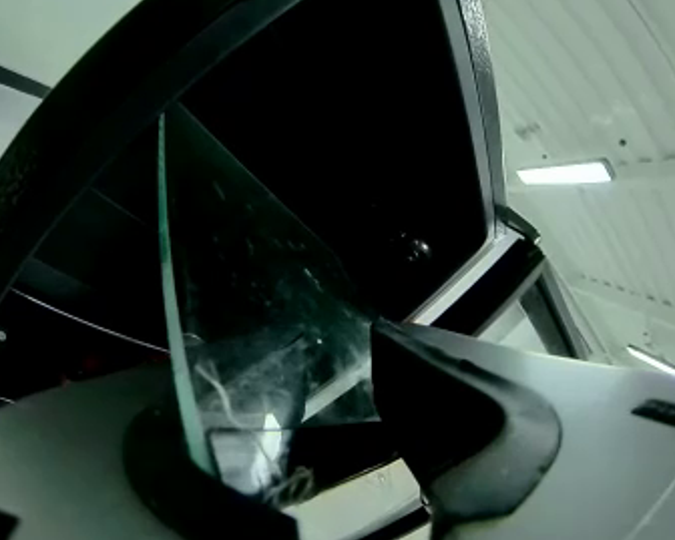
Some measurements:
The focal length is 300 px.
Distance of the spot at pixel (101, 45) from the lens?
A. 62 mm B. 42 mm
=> A
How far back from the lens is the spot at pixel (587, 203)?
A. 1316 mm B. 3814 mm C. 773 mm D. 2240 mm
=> D
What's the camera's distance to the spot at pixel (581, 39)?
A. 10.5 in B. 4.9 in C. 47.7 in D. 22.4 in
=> C
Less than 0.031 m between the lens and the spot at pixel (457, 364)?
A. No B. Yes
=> A
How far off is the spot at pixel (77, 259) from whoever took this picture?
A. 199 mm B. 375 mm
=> B
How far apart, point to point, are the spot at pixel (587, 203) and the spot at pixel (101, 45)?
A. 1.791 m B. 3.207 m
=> B
